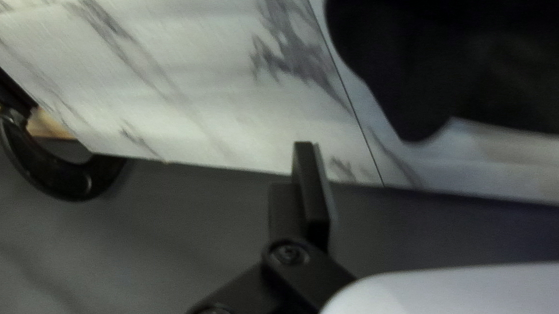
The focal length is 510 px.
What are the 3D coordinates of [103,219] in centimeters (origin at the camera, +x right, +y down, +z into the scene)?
(-17.2, 6.2, 48.8)

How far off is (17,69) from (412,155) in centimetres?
29.0

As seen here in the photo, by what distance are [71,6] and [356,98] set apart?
6.61 inches

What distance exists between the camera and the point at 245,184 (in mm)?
412

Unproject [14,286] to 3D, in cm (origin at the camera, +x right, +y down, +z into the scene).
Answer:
(-26.6, 13.1, 49.6)

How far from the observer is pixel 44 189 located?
0.432m

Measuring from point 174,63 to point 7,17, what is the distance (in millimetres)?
122

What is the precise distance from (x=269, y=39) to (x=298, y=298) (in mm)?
170

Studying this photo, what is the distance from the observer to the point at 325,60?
243mm

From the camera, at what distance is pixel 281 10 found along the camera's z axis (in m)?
0.227

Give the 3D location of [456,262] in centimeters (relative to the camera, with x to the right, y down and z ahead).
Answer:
(9.8, 5.9, 29.1)

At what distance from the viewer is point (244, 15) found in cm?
23.8

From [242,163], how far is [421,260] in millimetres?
135

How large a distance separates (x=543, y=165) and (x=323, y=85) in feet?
0.359

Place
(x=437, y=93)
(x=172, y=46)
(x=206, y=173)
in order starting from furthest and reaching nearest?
(x=206, y=173), (x=172, y=46), (x=437, y=93)

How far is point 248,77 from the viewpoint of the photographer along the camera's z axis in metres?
0.276

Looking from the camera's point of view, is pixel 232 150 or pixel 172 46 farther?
pixel 232 150

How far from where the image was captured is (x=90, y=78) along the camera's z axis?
33.8 cm

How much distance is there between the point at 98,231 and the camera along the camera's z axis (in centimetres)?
48.1

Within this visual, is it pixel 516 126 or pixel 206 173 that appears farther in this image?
pixel 206 173

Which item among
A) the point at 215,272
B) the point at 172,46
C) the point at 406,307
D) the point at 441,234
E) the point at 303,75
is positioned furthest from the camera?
the point at 215,272

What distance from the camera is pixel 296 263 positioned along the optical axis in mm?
103

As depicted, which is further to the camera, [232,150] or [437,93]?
[232,150]
